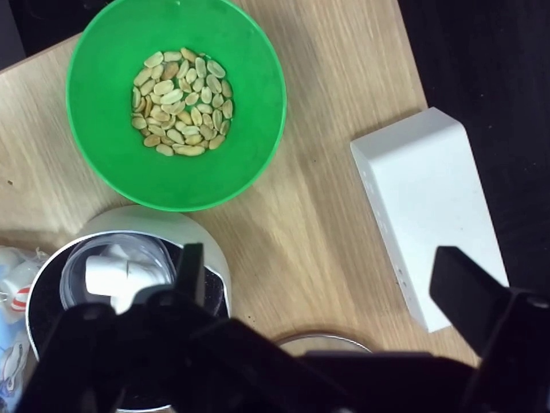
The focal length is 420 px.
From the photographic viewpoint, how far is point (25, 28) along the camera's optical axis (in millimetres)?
806

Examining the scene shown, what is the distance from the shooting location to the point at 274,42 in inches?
14.31

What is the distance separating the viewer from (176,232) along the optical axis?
33.4 cm

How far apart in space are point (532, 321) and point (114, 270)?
0.966ft

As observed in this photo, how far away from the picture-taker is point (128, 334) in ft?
0.352

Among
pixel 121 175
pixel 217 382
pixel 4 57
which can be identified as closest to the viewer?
pixel 217 382

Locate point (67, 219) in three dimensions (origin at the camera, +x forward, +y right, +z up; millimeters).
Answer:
(386, -197, -12)

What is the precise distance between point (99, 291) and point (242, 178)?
0.489ft

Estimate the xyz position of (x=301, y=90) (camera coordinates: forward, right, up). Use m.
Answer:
(0.381, 0.023, 0.104)

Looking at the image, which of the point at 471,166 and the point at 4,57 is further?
the point at 4,57

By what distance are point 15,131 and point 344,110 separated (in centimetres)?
29.6

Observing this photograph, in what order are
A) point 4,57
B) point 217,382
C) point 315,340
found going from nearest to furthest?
point 217,382
point 315,340
point 4,57

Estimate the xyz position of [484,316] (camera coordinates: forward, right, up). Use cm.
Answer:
(13.3, 6.3, -3.3)

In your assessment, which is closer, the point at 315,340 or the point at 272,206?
the point at 272,206

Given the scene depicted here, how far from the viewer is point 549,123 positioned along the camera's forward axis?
1.267 meters

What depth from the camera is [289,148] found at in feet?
1.293

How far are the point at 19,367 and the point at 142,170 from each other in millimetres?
222

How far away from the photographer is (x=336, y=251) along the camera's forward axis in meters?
0.429

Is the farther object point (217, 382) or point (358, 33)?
point (358, 33)

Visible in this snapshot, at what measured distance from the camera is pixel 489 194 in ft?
4.281

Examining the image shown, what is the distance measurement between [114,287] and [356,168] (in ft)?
0.801

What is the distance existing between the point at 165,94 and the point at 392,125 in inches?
7.85

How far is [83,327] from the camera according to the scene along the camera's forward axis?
98mm
